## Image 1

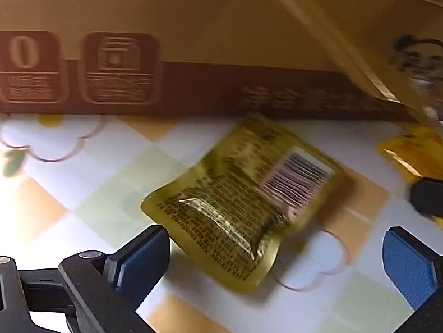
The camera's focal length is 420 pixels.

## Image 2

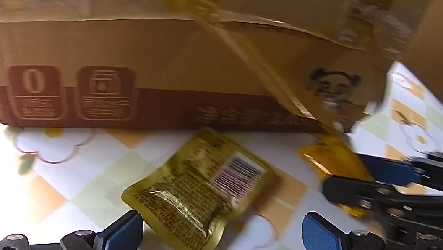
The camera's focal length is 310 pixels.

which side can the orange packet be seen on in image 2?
Right
